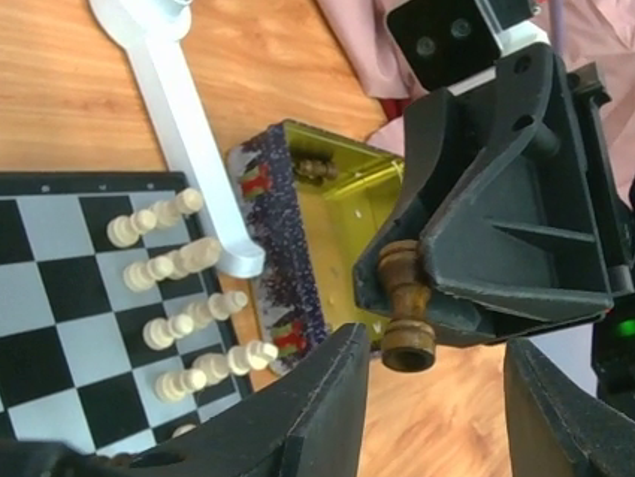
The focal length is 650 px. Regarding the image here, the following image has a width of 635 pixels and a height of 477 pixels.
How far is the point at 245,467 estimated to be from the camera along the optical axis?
7.0cm

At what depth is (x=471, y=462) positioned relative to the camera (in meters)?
0.61

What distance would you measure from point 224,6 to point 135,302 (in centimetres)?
27.8

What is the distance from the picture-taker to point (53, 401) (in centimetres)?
31.7

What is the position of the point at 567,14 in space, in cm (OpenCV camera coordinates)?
(23.0, -20.8, 57.2)

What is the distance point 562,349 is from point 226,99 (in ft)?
1.83

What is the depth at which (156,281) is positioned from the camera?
0.37 metres

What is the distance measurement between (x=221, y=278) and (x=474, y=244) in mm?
288

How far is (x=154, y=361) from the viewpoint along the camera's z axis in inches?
14.35

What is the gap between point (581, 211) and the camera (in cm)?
20.8

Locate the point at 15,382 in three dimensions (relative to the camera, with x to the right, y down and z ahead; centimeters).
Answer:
(-13.1, 6.4, 30.8)

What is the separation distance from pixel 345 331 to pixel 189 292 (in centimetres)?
27.0

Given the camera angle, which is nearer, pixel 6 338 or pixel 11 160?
pixel 6 338

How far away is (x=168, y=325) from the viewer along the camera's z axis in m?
0.35

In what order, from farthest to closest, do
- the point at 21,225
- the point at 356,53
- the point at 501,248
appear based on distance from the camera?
1. the point at 356,53
2. the point at 21,225
3. the point at 501,248

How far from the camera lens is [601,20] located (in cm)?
55.9

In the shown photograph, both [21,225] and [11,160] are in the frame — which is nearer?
[21,225]

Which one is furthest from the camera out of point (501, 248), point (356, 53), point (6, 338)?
point (356, 53)

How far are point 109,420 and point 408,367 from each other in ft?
0.73

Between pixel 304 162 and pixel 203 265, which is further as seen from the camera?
pixel 304 162

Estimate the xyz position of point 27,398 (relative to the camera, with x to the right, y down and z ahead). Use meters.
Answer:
(-0.126, 0.071, 0.309)

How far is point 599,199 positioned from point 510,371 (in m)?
0.12

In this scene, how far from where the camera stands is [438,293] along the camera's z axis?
0.19 metres
